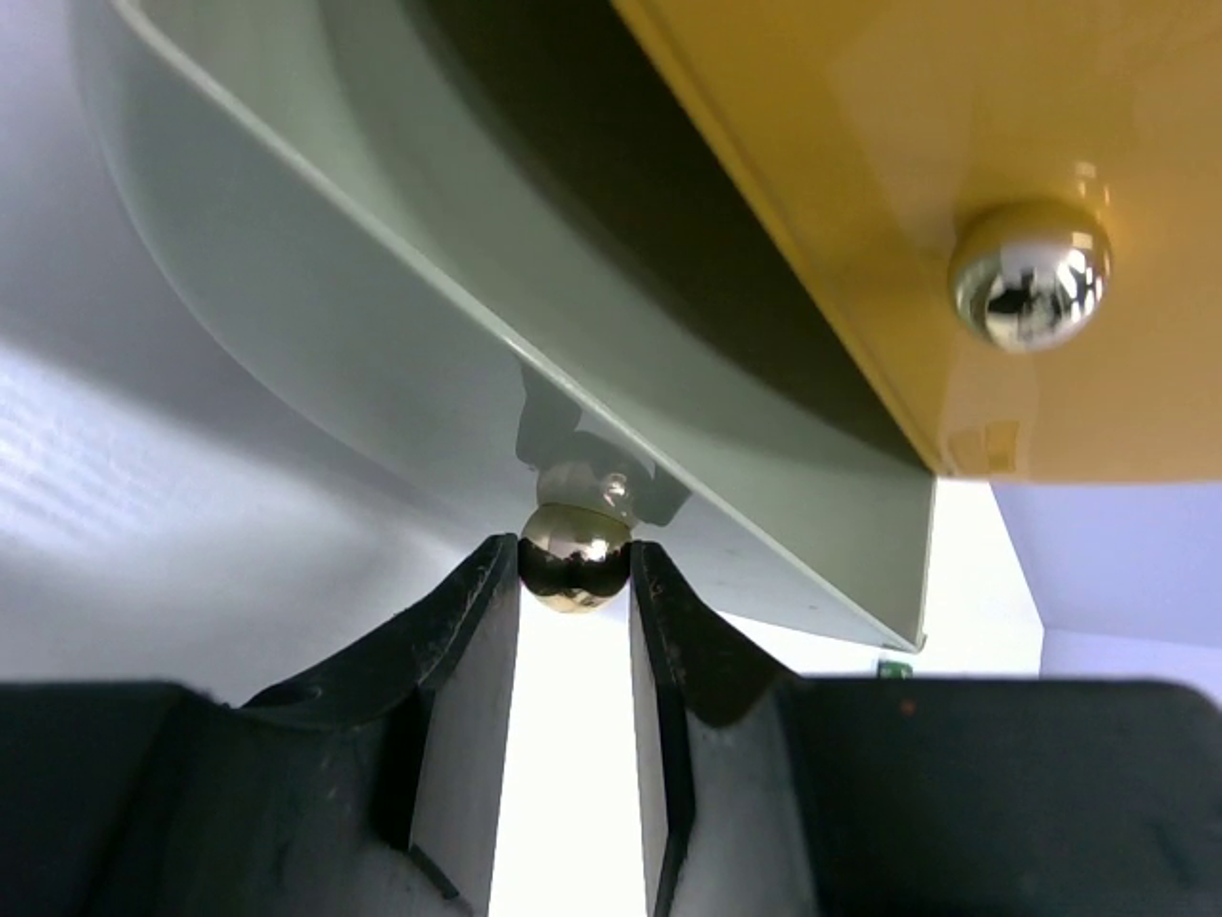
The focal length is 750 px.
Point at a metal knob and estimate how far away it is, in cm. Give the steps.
Location: (1030, 274)
Endpoints: (1030, 201), (1030, 350)
Span in the image = 350 - 201 = 149 px
True span ≈ 2.2 cm
Depth = focal length · true span / span in the image = 750 · 2.2 / 149 = 11.1 cm
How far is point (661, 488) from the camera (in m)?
0.131
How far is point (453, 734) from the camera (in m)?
0.083
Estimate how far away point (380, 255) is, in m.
0.090
